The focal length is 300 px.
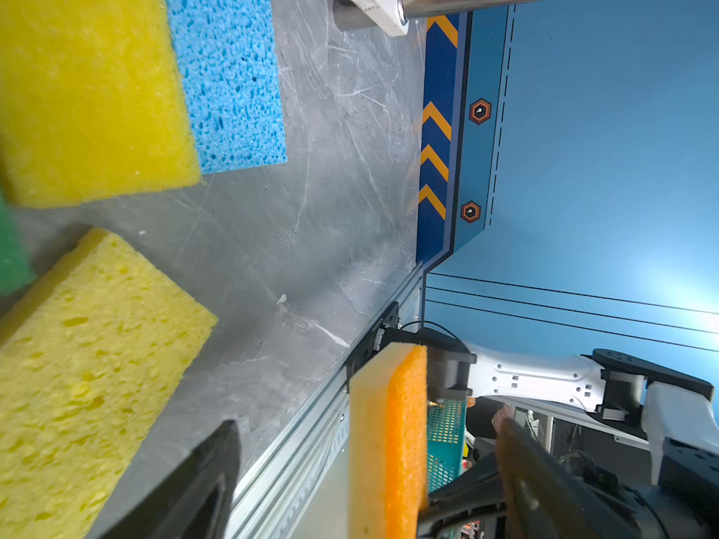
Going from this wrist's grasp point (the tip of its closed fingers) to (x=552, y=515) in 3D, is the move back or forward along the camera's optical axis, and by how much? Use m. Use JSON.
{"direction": "back", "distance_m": 0.025}

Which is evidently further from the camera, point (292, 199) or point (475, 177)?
point (475, 177)

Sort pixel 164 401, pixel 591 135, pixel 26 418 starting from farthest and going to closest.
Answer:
pixel 591 135 > pixel 164 401 > pixel 26 418

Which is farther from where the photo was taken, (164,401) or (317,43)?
(317,43)

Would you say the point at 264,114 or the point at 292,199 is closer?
the point at 264,114

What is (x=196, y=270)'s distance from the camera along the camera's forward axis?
7.55 inches

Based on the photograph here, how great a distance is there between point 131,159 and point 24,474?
0.122 m

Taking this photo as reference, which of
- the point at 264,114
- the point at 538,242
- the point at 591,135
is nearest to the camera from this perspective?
the point at 264,114

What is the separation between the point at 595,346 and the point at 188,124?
826 millimetres

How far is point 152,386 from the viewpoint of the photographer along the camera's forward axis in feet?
0.526

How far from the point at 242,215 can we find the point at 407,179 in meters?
0.411

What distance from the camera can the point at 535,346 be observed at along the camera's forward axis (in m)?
0.714

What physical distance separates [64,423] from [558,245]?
753 millimetres

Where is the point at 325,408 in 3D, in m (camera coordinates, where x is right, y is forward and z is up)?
(-0.042, 0.381, -0.162)

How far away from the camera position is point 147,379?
6.20 inches

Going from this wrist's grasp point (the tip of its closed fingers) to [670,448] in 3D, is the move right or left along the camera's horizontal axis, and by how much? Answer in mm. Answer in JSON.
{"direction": "right", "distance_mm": 242}

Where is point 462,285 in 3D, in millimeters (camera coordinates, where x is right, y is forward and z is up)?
(258, 748, -37)

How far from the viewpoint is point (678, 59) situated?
47.7cm

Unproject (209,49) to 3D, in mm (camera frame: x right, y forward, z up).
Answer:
(-79, 162, 109)

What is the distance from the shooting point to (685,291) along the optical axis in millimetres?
563

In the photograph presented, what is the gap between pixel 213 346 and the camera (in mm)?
212

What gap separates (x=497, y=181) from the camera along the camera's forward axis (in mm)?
648

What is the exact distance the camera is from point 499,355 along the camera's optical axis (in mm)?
430

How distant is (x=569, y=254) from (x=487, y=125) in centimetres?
31.1

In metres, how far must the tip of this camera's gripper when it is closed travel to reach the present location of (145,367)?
0.125

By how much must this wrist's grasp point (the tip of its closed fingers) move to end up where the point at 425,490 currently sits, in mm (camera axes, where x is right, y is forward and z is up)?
(33, 67, -61)

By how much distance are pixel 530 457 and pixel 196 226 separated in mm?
194
